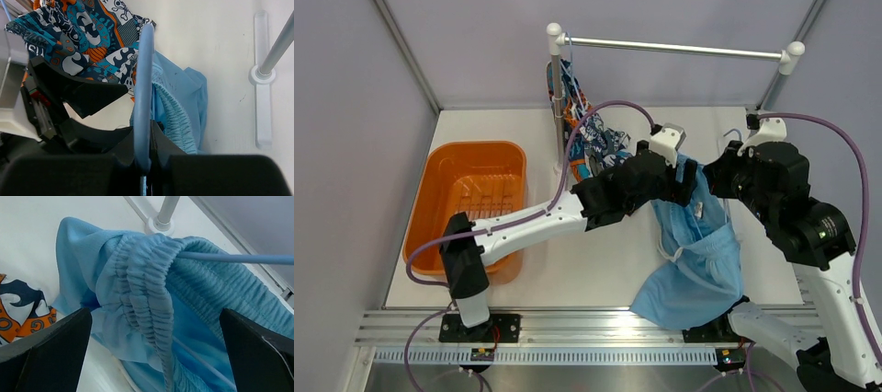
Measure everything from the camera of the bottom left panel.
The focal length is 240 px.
How far apart are the jaw tips and the gathered waistband at (147, 289)? A rough figure will do.
I estimate 23 mm.

